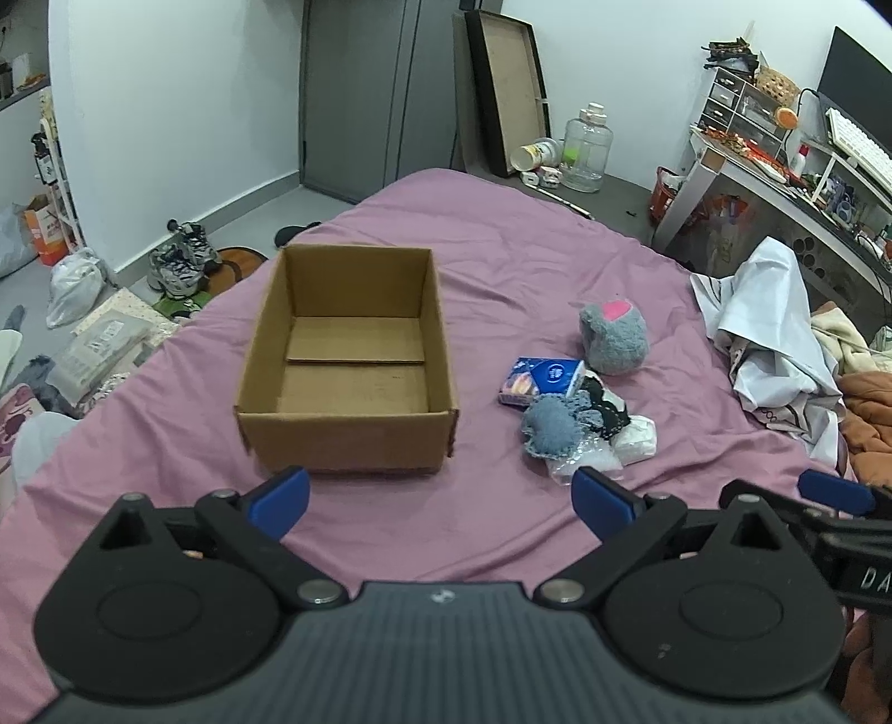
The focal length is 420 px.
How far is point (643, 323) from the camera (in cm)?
39.8
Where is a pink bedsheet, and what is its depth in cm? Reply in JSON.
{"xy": [518, 262], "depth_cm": 57.0}
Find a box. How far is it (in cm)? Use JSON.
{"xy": [345, 378], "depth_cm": 39.9}
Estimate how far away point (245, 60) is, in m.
1.01
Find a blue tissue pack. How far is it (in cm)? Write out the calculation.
Position in the image: (534, 375)
Endpoints: (504, 381), (580, 384)
Apparent size = √((580 − 504)² + (384 − 381)²) = 76 px
Physical size ≈ 7.4 cm
Distance = focal length × physical size ÷ apparent size = 420 × 7.4 ÷ 76 = 40.9 cm
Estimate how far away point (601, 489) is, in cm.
11.5
